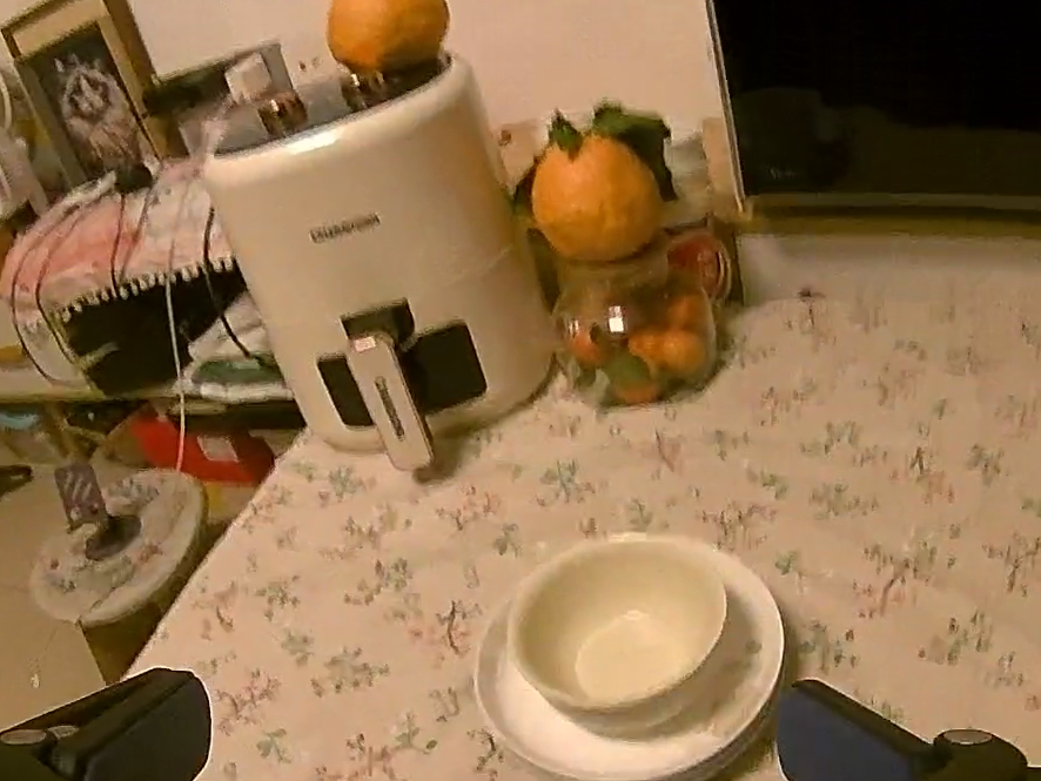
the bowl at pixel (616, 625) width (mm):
115
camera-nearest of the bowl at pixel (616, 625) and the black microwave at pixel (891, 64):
bowl
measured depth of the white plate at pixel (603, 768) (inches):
17.7
